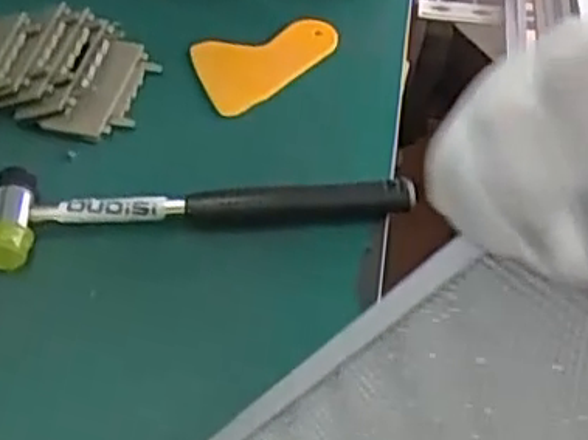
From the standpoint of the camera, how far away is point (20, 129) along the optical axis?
23.11 inches

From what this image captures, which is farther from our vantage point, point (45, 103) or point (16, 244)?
point (45, 103)

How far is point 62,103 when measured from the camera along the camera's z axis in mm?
578

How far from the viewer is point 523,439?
0.861 ft

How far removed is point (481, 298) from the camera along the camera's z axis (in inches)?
10.87

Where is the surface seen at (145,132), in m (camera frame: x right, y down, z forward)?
(-0.095, -0.056, 0.592)

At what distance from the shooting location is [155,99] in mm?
606

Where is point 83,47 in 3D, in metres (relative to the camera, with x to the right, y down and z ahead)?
(-0.137, -0.112, 0.603)

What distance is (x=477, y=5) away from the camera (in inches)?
37.38

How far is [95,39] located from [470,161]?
418mm

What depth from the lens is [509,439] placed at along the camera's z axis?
266 mm

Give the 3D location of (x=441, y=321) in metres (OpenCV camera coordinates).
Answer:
(0.047, 0.032, 0.291)

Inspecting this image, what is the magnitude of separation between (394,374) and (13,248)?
0.287 meters

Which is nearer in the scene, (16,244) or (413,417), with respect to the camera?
(413,417)

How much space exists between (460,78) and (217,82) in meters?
0.777

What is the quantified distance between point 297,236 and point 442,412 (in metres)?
0.265

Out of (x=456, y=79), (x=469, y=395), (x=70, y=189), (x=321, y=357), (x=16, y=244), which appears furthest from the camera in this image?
(x=456, y=79)

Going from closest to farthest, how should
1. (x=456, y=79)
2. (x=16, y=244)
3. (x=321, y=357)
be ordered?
(x=321, y=357)
(x=16, y=244)
(x=456, y=79)

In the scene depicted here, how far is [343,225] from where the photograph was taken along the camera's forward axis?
54.1 cm

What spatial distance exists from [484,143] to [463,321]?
0.069m

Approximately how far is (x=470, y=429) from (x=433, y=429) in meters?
0.017

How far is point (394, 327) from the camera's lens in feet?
1.012

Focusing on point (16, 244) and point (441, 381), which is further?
point (16, 244)
